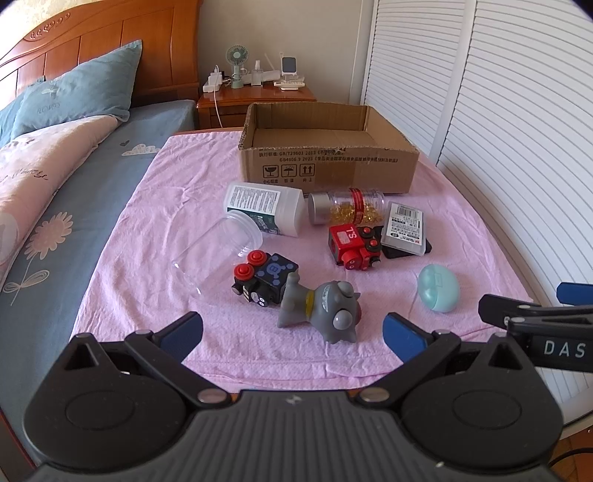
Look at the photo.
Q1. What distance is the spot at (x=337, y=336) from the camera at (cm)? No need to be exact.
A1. Approx. 23 centimetres

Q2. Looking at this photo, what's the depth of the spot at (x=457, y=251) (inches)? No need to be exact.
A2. Approx. 13 inches

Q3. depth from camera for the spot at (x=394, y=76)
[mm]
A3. Approx. 959 millimetres

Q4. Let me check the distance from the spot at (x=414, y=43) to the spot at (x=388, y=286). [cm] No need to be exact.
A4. Approx. 99 centimetres

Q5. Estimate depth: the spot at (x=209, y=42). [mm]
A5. Approx. 1017 millimetres

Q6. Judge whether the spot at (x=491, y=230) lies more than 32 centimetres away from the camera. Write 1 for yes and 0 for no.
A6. 1

